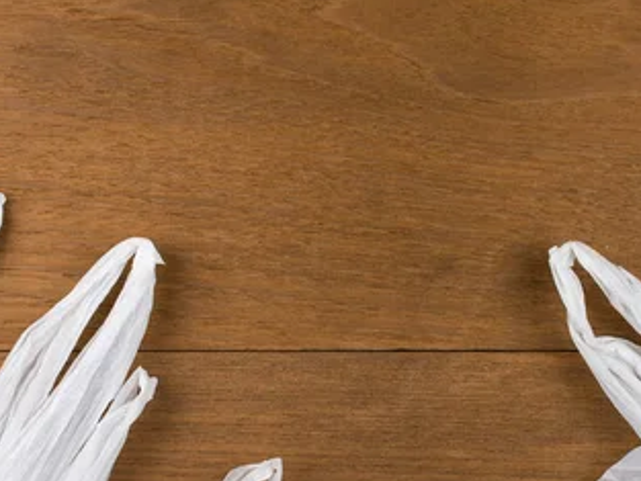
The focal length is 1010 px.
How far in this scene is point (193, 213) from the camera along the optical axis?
0.56 meters

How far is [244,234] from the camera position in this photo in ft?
1.82

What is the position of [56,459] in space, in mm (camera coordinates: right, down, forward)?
(-133, 111, 520)

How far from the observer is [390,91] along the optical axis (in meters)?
0.56

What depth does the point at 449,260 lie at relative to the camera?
0.54 m

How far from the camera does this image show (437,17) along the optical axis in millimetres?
564

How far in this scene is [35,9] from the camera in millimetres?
578

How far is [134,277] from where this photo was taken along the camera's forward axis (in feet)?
1.78

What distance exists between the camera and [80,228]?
562 millimetres

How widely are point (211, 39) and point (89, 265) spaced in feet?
0.46

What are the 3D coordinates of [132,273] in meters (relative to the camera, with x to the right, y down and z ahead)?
(-0.10, 0.02, 0.54)

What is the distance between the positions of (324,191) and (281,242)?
4 centimetres

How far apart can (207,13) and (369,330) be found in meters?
0.20

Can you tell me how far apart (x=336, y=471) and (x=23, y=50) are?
0.29 m

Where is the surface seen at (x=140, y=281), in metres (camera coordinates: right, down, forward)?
(-0.09, 0.02, 0.54)

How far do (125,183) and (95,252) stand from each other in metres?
0.04

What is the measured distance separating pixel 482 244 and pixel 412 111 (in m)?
0.08

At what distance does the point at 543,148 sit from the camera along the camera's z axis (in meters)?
0.55
